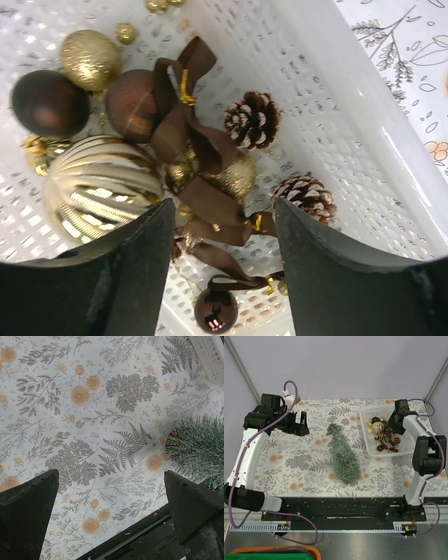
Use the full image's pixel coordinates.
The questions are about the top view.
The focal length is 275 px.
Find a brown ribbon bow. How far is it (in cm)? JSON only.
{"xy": [203, 200], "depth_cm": 17.7}
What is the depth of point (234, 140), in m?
0.168
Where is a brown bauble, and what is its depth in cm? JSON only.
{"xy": [45, 105], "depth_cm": 17.4}
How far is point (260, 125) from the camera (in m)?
0.168
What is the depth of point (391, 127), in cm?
9.5
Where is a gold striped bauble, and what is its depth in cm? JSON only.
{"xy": [98, 189], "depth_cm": 15.6}
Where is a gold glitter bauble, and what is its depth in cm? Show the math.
Position in the image: (89, 59)
Edge pixels: (72, 80), (107, 37)
Apparent span = √((107 - 72)² + (80 - 37)²) = 55 px
Actual span ≈ 3.7 cm
Depth = focal length × actual span / apparent span = 275 × 3.7 / 55 = 18.5 cm
